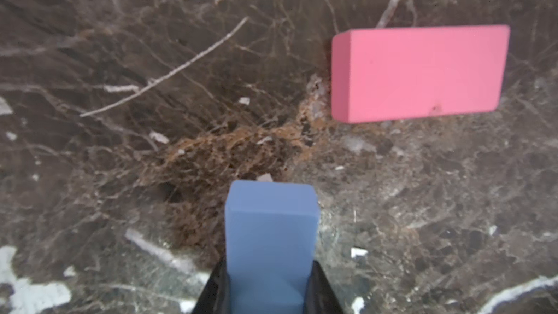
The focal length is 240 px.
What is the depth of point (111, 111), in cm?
8.5
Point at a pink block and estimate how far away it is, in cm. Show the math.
Pixel: (403, 73)
Endpoints: (331, 76), (503, 71)
Size in the image = √((503 - 331)² + (76 - 71)²) = 172 px
Physical size ≈ 6.3 cm
Distance from the camera = focal length × physical size / size in the image = 240 × 6.3 / 172 = 8.8 cm
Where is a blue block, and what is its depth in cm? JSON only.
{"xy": [271, 211], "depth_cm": 7.2}
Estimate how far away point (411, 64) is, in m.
0.081
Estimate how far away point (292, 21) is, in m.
0.087
